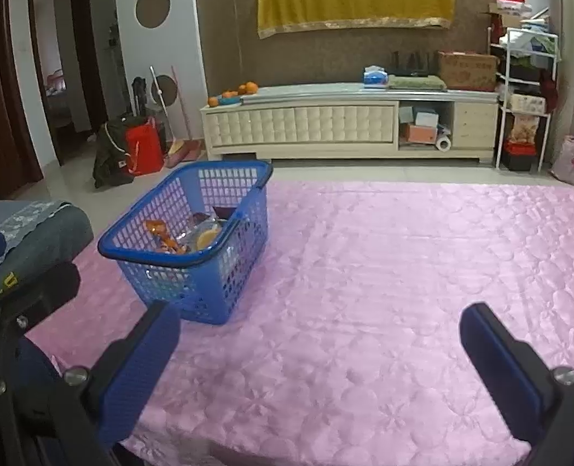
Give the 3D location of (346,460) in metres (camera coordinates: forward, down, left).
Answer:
(0.247, 0.206, -0.047)

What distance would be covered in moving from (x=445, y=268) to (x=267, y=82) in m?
1.880

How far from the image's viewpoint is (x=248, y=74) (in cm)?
197.9

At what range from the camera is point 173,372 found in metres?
0.348

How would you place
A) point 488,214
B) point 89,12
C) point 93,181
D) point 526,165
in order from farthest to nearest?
1. point 89,12
2. point 93,181
3. point 526,165
4. point 488,214

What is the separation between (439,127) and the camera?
64.14 inches

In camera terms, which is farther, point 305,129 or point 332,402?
point 305,129

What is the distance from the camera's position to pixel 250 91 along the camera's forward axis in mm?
1767

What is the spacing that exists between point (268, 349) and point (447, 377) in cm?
20.1

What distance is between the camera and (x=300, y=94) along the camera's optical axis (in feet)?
5.471

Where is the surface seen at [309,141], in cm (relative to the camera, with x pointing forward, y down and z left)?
(179.5, -50.1, -12.0)

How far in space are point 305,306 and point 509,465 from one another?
309mm

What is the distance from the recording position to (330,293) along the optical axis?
1.435ft

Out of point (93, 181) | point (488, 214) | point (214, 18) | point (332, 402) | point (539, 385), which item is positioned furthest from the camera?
point (93, 181)

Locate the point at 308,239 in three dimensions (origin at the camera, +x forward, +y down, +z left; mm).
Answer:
(546, 11, -35)

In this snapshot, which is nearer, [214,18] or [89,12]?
[214,18]

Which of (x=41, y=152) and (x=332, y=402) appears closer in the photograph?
(x=332, y=402)

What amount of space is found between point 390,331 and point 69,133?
431.9 centimetres

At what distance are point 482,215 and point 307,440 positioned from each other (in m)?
0.481

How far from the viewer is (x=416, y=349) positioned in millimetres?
340

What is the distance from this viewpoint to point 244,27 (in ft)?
5.914

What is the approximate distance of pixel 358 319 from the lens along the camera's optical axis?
39.2cm

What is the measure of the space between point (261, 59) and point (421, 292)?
1930 mm
